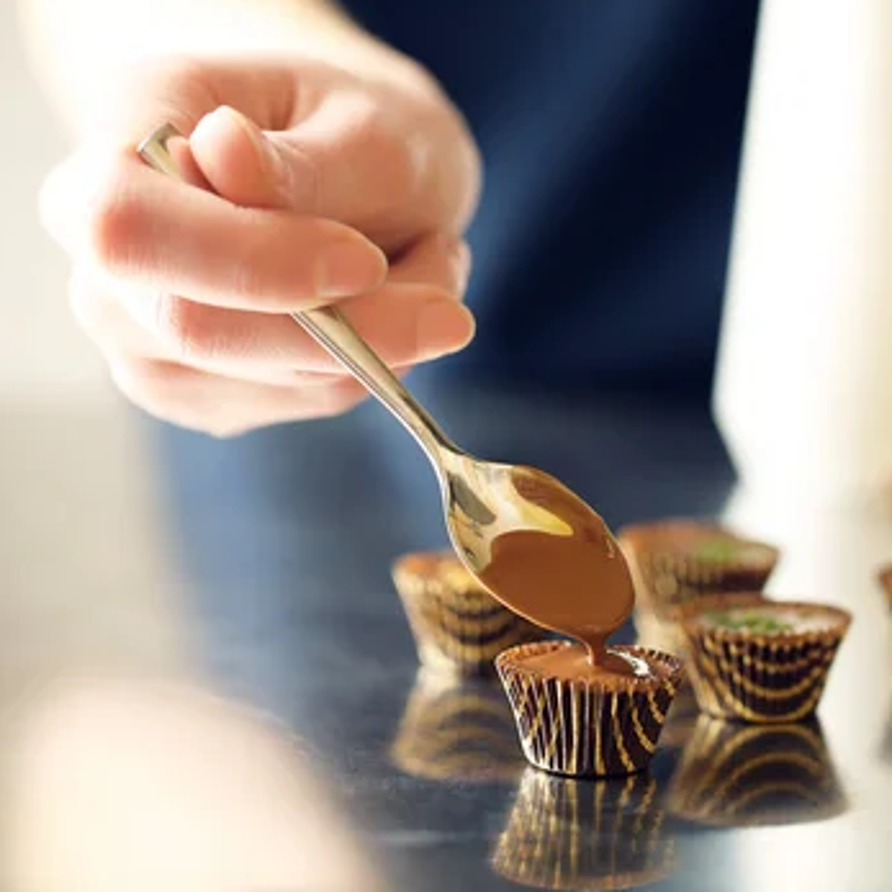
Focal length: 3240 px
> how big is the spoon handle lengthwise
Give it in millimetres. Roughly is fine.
About 84 mm
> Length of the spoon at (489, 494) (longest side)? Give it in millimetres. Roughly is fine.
About 135 mm
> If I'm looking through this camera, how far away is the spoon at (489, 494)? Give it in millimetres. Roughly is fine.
About 627 mm
